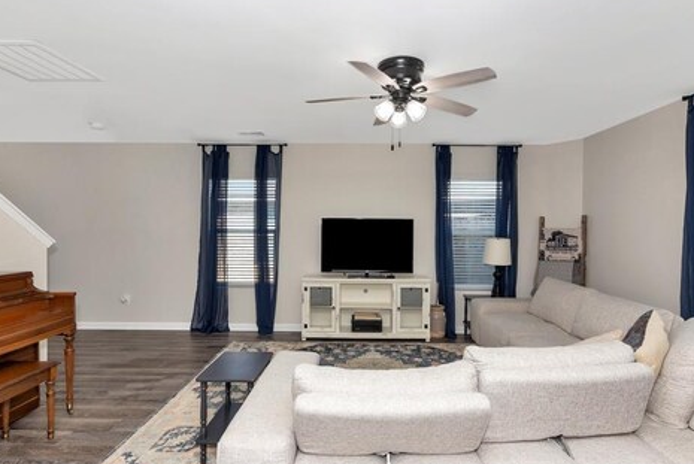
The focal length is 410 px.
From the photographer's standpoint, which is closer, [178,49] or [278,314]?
[178,49]

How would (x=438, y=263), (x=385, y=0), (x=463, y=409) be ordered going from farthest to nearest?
(x=438, y=263), (x=385, y=0), (x=463, y=409)

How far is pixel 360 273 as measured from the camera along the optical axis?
551 centimetres

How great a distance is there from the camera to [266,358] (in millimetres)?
2966

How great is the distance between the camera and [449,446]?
1.64 m

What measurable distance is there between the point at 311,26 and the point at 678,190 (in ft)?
11.8

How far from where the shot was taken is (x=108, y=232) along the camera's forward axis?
5.72 meters

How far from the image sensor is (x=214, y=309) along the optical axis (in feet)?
18.3

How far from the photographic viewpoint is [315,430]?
1.58 m

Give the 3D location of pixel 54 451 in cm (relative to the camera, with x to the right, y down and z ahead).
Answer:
(-190, 142, 265)

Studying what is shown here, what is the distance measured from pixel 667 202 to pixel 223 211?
505cm

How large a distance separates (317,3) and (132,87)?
6.98ft

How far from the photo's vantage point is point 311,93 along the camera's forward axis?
350 centimetres

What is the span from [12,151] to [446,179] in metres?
6.04

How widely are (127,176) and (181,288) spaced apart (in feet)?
5.69

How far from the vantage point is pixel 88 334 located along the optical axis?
5410 mm

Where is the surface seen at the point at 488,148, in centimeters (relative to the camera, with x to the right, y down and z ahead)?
(197, -116, 565)

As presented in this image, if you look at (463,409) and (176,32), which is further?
(176,32)

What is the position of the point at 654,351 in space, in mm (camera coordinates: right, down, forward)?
(1606, 624, 2129)

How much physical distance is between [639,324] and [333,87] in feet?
8.92

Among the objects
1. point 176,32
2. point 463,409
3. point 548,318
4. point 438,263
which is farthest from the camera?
point 438,263

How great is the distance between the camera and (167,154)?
226 inches

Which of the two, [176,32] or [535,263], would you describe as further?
[535,263]
